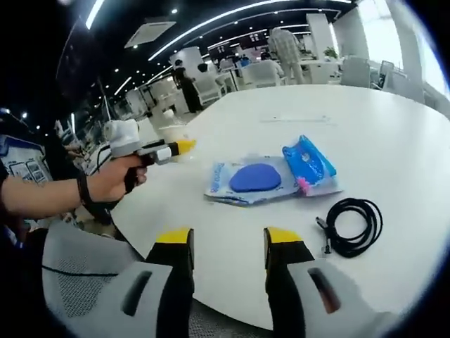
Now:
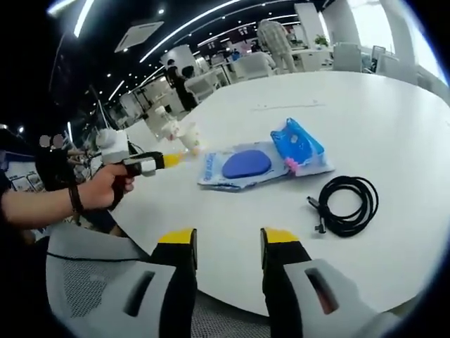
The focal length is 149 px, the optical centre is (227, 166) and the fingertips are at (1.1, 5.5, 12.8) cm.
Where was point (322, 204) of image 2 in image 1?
[329, 225]
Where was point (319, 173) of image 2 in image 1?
[328, 194]
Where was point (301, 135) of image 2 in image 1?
[313, 154]
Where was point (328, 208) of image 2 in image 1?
[335, 229]
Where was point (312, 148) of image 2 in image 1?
[324, 169]
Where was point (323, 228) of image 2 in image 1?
[328, 249]
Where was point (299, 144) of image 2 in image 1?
[311, 162]
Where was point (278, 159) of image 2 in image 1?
[289, 176]
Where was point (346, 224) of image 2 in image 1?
[351, 246]
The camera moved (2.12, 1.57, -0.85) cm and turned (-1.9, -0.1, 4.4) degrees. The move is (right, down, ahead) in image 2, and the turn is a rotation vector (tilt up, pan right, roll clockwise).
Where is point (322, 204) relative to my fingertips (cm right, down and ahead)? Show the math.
Match in image 1: (329, 225)
Lens distortion: too large to triangulate
Estimated depth ≈ 19.0 cm
Right of the camera ≈ 14.5 cm
Down from the camera ≈ 5.8 cm
From the fingertips = (right, down, depth) - fingertips = (14.5, 5.8, 19.0) - (1.1, 5.5, 12.8) = (13.4, 0.3, 6.2) cm
Would the fingertips close on that exact spot? no
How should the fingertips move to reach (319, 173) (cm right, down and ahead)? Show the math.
Match in image 1: (328, 194)
Lens distortion: too large to triangulate
Estimated depth ≈ 24.2 cm
Right of the camera ≈ 17.3 cm
Down from the camera ≈ 1.3 cm
From the fingertips = (right, down, depth) - fingertips = (17.3, 1.3, 24.2) - (1.1, 5.5, 12.8) = (16.2, -4.2, 11.4) cm
Would the fingertips close on that exact spot? no
